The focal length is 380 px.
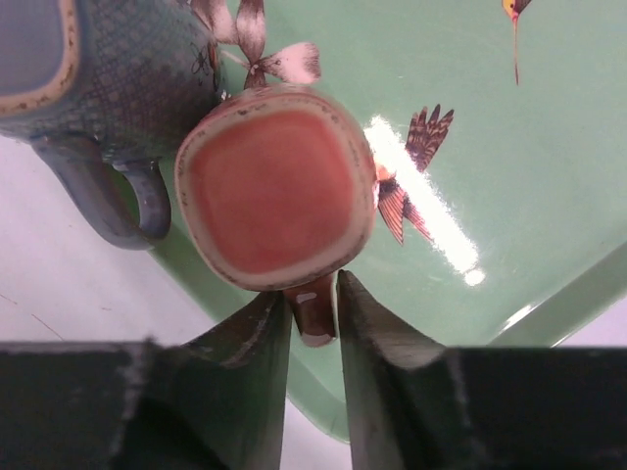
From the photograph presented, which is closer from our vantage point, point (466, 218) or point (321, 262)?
point (321, 262)

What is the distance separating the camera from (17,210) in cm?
17.0

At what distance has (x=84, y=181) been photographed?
0.343 ft

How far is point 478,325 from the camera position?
189mm

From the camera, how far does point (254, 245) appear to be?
10.2cm

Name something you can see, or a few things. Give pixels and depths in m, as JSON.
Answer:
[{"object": "teal mug", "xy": [118, 69], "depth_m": 0.090}, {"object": "green tray", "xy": [490, 148], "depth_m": 0.172}, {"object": "orange-red mug", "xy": [273, 186], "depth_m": 0.098}]

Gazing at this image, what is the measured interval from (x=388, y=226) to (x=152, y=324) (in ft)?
0.398

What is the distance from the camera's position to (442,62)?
16.4 centimetres

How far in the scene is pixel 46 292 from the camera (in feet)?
0.582

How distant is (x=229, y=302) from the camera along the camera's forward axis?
0.181 meters

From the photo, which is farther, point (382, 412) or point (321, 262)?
point (321, 262)

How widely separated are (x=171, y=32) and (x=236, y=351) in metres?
0.092

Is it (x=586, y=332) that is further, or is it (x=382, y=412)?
(x=586, y=332)

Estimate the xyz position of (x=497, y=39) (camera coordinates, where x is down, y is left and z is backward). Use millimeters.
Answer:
(-85, -77, -163)

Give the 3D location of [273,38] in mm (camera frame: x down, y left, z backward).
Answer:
(-83, 19, -160)

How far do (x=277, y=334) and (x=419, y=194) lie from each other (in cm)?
10.5

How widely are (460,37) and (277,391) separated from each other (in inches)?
6.22

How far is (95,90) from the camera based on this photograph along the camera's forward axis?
87 mm
